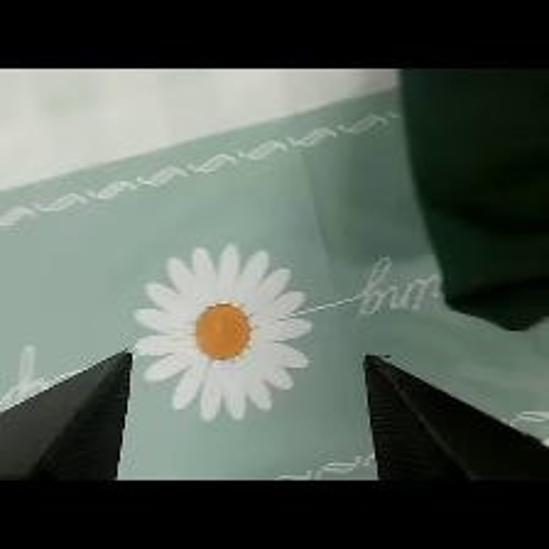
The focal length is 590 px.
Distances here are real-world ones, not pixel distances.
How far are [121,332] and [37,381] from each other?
0.067 metres

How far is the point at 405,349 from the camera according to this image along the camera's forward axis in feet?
1.344

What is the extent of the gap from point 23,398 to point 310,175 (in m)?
0.251

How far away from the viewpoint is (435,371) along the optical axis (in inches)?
16.19

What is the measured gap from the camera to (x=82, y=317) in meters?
0.405

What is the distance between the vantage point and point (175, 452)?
409 millimetres

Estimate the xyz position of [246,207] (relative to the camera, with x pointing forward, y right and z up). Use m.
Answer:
(0.403, -0.007, 0.053)

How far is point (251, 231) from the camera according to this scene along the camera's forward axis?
15.91 inches

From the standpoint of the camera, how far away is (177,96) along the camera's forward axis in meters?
0.397

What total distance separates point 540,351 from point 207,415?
23.5 cm

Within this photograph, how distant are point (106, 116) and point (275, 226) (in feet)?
0.447

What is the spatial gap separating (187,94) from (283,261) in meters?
0.130

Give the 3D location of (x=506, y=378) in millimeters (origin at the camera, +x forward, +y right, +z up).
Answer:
(412, 175, -66)

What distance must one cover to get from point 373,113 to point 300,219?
0.088 meters

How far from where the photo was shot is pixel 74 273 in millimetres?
403

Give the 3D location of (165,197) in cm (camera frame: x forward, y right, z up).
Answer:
(40.2, -6.2, 5.9)

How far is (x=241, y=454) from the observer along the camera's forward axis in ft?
1.345

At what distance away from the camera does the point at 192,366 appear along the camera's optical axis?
407mm
